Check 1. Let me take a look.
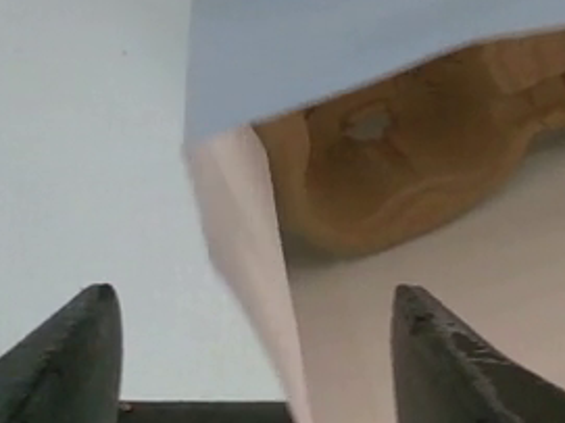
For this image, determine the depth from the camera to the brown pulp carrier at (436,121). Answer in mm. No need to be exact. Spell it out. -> Three hundred forty-eight millimetres.
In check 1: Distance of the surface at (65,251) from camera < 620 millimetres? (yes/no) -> Yes.
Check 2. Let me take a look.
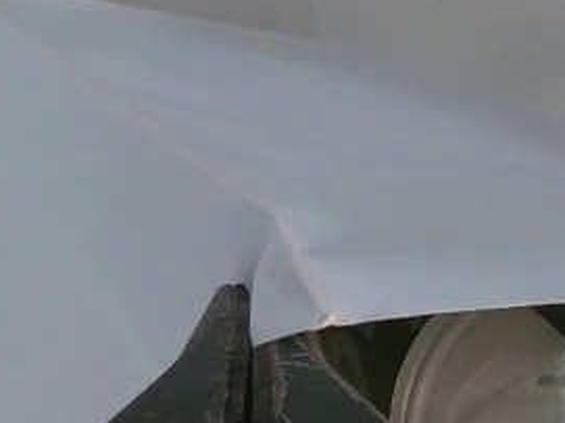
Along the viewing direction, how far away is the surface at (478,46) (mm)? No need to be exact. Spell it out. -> Four hundred eighty millimetres.
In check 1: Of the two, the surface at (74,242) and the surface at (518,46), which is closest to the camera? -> The surface at (518,46).
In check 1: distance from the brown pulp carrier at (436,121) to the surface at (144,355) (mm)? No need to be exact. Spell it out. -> One hundred ninety-one millimetres.
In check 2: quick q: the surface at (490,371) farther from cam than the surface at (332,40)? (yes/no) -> No.
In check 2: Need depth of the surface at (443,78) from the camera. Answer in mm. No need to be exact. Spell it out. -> Four hundred seventy-seven millimetres.
